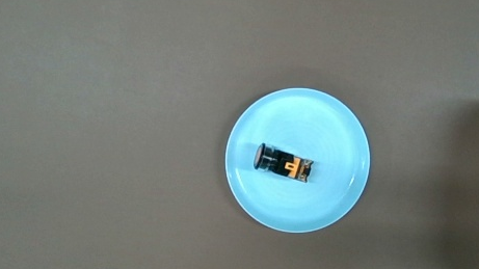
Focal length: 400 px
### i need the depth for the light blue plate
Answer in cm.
52.7 cm

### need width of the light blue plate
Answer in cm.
18.5 cm

